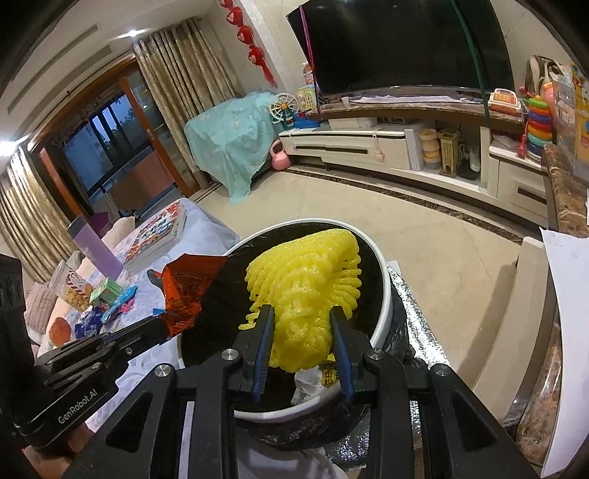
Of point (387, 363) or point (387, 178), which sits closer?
point (387, 363)

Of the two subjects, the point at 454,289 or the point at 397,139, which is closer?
the point at 454,289

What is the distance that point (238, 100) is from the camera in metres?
1.853

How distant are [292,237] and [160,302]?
21.0cm

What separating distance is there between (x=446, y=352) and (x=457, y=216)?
0.604 meters

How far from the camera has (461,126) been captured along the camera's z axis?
0.749 meters

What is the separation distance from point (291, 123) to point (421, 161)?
3.794ft

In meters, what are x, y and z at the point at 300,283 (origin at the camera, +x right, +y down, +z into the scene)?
(0.001, 0.014, 0.105)

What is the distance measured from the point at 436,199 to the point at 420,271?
17.37 inches

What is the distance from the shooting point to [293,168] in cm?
183.4

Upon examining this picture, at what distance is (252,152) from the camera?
170.8cm

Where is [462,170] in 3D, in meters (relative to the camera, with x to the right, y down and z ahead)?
(0.758, -0.385, 0.803)

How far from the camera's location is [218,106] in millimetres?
1984

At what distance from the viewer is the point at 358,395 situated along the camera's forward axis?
0.208 feet

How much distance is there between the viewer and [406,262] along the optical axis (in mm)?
771

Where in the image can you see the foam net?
(307, 284)

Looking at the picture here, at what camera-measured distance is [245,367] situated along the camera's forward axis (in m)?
0.073

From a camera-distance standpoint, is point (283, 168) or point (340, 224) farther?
point (283, 168)
